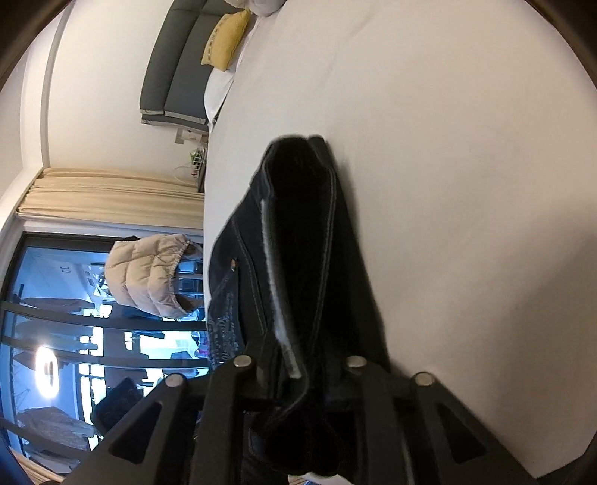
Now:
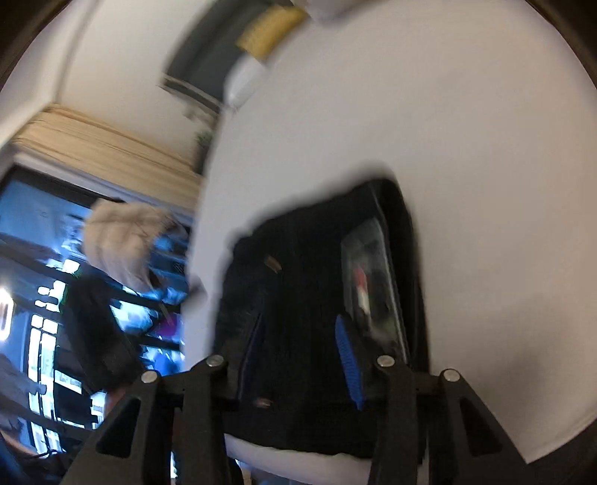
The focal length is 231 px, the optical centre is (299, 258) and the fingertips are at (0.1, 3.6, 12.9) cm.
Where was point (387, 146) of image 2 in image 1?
[318, 106]
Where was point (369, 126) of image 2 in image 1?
[303, 95]
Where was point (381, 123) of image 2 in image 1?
[312, 87]
